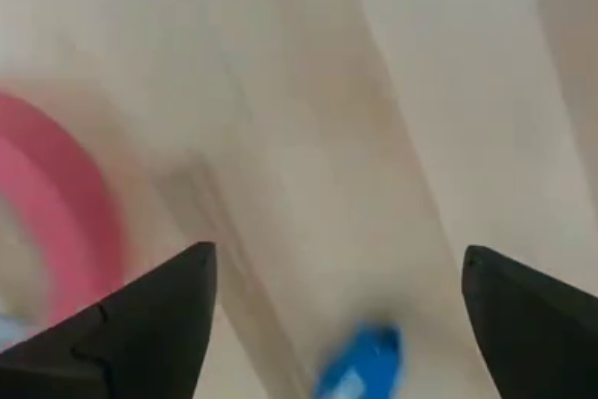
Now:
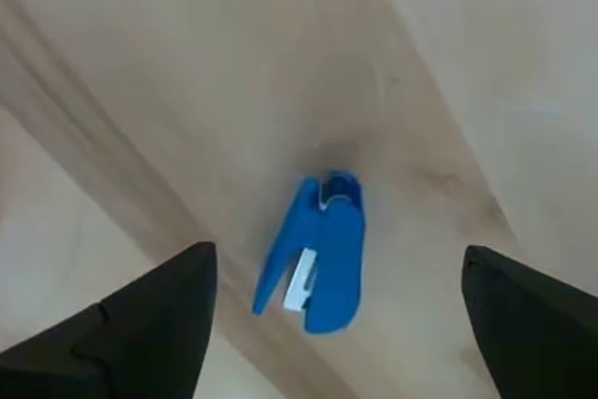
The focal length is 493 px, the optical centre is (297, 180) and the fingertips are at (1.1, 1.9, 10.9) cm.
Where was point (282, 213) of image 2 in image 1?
[342, 347]
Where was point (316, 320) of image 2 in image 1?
out of view
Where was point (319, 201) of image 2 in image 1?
[373, 346]
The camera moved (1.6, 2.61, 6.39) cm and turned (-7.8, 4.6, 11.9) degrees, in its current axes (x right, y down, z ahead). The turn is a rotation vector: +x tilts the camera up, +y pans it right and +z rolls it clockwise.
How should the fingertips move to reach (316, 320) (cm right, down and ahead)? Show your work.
In image 1: out of view, so can't triangulate
Depth ≈ 11.7 cm
Right of the camera = (x − centre x) × depth ÷ focal length = (316 − 297) × 11.7 ÷ 493 = 0.5 cm
Down from the camera = (y − centre y) × depth ÷ focal length = (320 − 180) × 11.7 ÷ 493 = 3.3 cm
From the fingertips = (right, down, depth) − fingertips = (0.5, 3.3, 11.7) − (1.1, 1.9, 10.9) = (-0.6, 1.4, 0.8) cm
Would closing now pinch that exact spot? maybe
